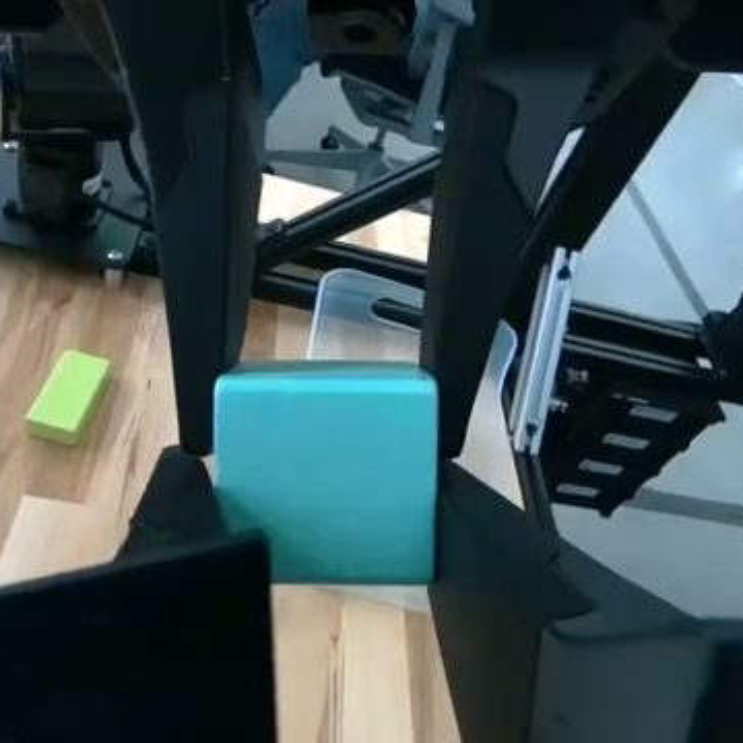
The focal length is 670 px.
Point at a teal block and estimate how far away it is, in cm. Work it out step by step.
Position in the image: (325, 424)
Edges: (217, 472), (436, 472)
Span in pixels = 436 - 217 = 219 px
Real span ≈ 3.0 cm
Depth = focal length × real span / span in pixels = 670 × 3.0 / 219 = 9.2 cm
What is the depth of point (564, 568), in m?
0.073
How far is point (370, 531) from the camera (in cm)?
9.1
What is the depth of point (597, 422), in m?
0.630
